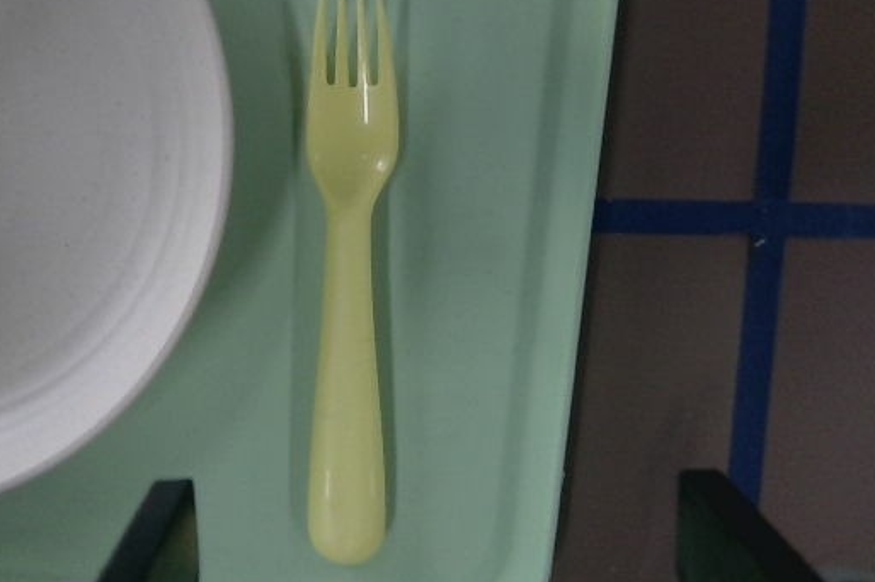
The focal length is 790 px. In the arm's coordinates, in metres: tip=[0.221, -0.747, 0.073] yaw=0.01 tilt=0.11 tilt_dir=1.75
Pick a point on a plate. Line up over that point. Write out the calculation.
Plate: pixel (53, 147)
Where the gripper would land: (421, 410)
Error right in the picture: about -0.100 m
Error up in the picture: about 0.077 m
Picture right, in the arm's axes = (cos(yaw), sin(yaw)) = (cos(0.01), sin(0.01)) = (1.000, 0.010)
Picture up, in the arm's axes = (-sin(yaw), cos(yaw)) = (-0.010, 1.000)
Move = error right * picture right + error up * picture up = -0.100 * (1.000, 0.010) + 0.077 * (-0.010, 1.000) = (-0.101, 0.076) m
New position = tip + move = (0.221, -0.747) + (-0.101, 0.076) = (0.120, -0.671) m
Distance to move = sqrt((-0.101)^2 + 0.076^2) = 0.126 m
Lined up already (within 0.02 m)? 0.126 >= 0.02, so no
